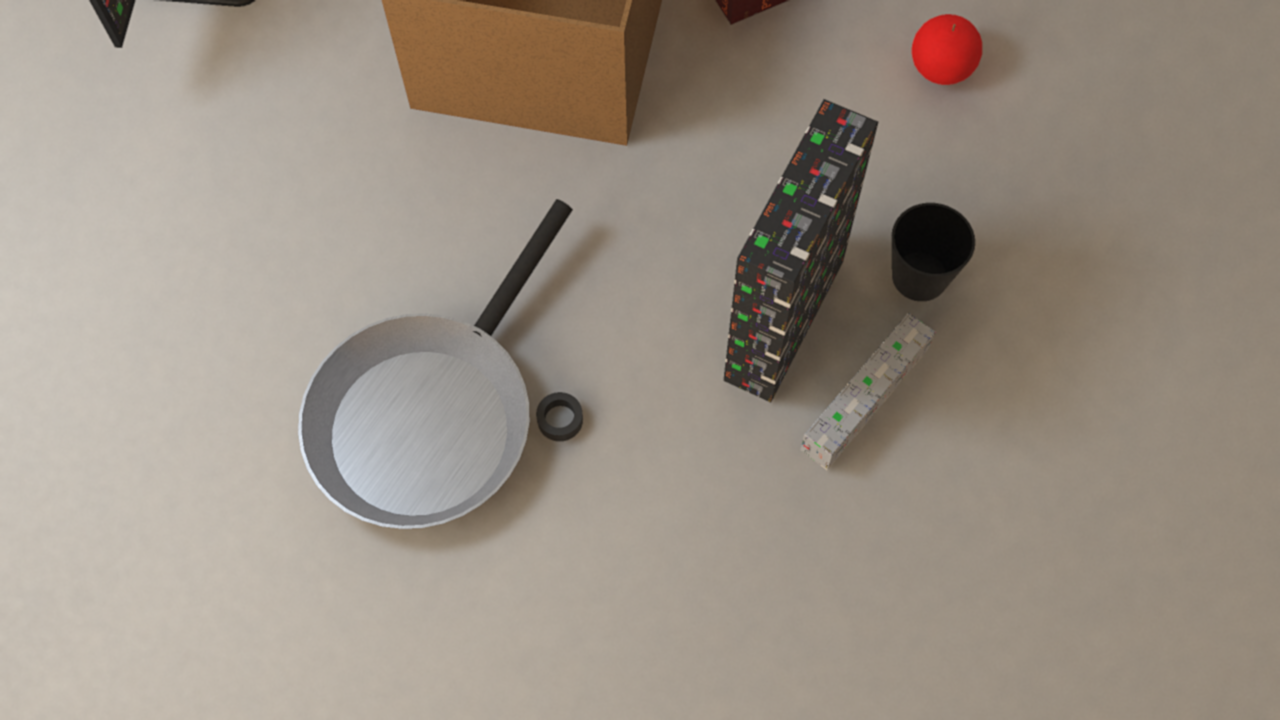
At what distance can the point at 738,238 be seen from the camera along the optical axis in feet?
5.580

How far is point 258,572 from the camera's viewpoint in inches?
61.01

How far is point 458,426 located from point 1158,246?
0.804 metres

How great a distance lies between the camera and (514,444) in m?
1.576

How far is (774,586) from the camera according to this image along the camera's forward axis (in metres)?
1.540

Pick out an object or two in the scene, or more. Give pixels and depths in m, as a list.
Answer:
- pan (422, 409): 1.616 m

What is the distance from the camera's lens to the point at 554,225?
1631mm

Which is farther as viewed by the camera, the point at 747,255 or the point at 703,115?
the point at 703,115

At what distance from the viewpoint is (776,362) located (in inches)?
59.95

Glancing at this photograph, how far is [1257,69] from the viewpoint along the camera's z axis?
5.860 ft

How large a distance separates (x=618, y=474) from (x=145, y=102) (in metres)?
0.727

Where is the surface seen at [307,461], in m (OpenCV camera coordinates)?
(-0.341, 0.104, 1.550)

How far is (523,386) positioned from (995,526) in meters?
0.511

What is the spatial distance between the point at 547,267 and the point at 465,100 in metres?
0.221

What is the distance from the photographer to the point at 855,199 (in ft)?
5.009

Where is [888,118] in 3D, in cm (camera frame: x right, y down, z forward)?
(29.0, -28.2, 176.3)

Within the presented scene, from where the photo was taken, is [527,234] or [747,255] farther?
[527,234]

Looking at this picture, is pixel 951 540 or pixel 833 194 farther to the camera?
pixel 951 540
